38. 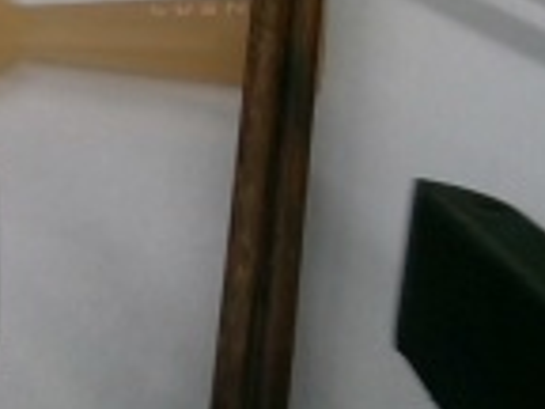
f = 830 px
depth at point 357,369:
14.9 cm
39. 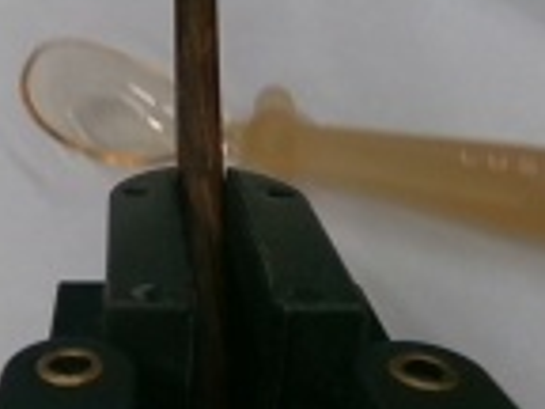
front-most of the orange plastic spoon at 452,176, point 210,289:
Point 210,289
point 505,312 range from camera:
16.8 cm
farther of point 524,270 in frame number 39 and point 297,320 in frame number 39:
Point 524,270 in frame number 39
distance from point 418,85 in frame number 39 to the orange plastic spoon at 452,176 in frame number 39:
3.2 cm
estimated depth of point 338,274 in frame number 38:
15.7 cm
